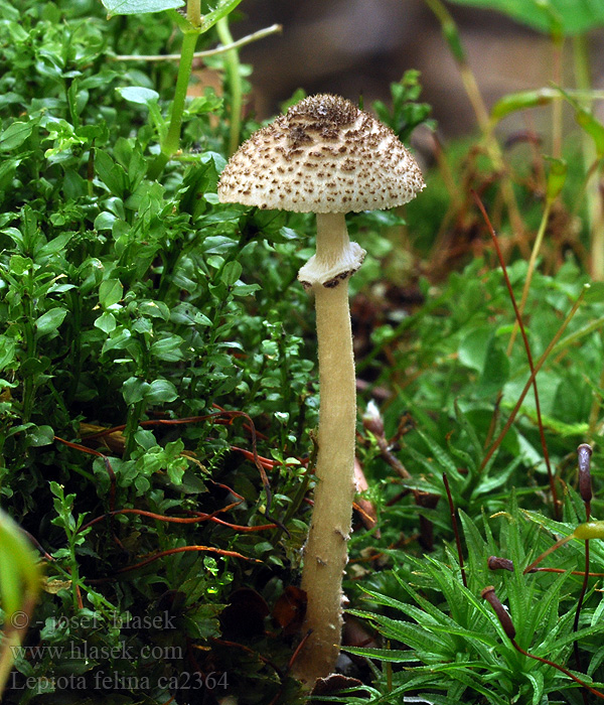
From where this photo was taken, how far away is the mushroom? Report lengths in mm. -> 102 millimetres
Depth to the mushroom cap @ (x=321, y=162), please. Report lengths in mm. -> 104 millimetres
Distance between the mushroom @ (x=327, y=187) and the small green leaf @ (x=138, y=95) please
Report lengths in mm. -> 29 millimetres
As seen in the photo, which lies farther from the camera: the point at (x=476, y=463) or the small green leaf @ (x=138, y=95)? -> the point at (x=476, y=463)
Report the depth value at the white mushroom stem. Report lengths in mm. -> 115 millimetres
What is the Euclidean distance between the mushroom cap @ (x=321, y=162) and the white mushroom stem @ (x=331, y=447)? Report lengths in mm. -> 32 millimetres
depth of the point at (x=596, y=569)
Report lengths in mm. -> 115 millimetres
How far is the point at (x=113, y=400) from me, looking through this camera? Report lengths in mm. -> 116 millimetres
